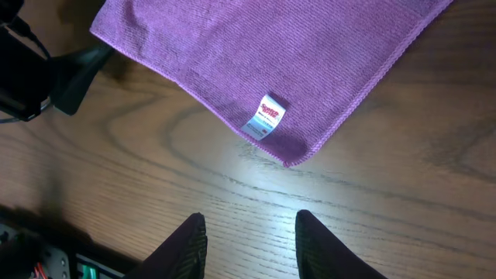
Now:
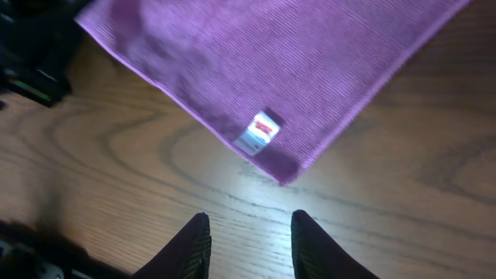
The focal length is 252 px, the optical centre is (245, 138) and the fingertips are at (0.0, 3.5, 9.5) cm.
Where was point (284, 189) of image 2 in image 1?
[287, 172]
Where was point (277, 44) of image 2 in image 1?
[281, 23]
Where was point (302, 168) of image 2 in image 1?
[311, 151]
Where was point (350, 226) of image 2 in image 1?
[355, 209]
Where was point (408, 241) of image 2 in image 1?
[414, 223]
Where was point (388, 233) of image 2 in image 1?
[394, 216]
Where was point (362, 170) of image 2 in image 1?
[369, 150]
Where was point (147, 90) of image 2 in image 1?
[146, 72]
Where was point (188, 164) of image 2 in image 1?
[189, 147]
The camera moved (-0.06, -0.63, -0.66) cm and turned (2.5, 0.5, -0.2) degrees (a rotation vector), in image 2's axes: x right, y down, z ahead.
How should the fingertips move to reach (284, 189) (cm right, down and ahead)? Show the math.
In image 1: (287, 172)
Lens distortion: small
With the camera's turn undone = (287, 172) rotated by (-2.5, -0.5, 0.2) degrees = (285, 183)
Shift in y = 183 - 189 = -6 px, too small to triangulate
Depth by eye ≈ 21.3 cm
Right of the camera = (x - centre x) · depth / focal length = (284 - 245) · 21.3 / 252 = 3.3 cm
Down from the camera = (y - centre y) · depth / focal length = (189 - 138) · 21.3 / 252 = 4.3 cm
Offset = (right, down, depth) - fingertips = (3.3, 4.3, 21.3) - (0.0, 3.5, 9.5) = (3.3, 0.8, 11.8) cm
If I closed now, would that point be between the fingertips? no
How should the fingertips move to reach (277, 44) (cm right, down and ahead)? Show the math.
In image 1: (281, 23)
Lens distortion: small
With the camera's turn undone = (281, 23) rotated by (-2.5, -0.5, 0.2) degrees = (278, 36)
Shift in y = 36 - 44 = -8 px, too small to triangulate
Depth by eye ≈ 19.8 cm
Right of the camera = (x - centre x) · depth / focal length = (277 - 245) · 19.8 / 252 = 2.5 cm
Down from the camera = (y - centre y) · depth / focal length = (44 - 138) · 19.8 / 252 = -7.4 cm
Offset = (right, down, depth) - fingertips = (2.5, -7.4, 19.8) - (0.0, 3.5, 9.5) = (2.5, -10.9, 10.3) cm
If I closed now, would that point be between the fingertips? no
